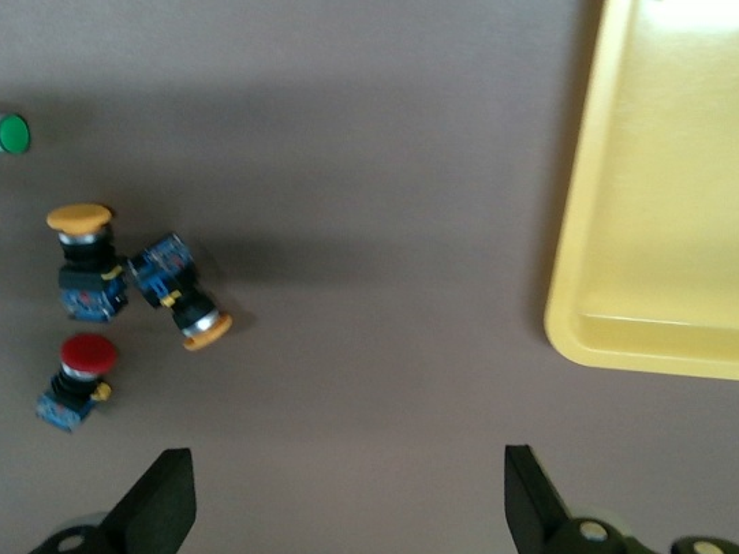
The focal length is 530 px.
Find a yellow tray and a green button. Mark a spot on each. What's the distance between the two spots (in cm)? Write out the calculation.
Yellow tray: pixel (686, 269), depth ≈ 35.5 cm
Green button: pixel (12, 131), depth ≈ 34.3 cm
Gap across the image ≈ 45.6 cm
Depth gap = 35.5 − 34.3 = 1.2 cm
Total distance = √(gap across the image² + depth gap²) = √(45.6² + 1.2²) = 45.6 cm
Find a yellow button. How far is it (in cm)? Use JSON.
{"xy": [75, 220], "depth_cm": 34.7}
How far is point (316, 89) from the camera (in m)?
0.330
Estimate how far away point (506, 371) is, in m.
0.396
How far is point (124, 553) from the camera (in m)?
0.111
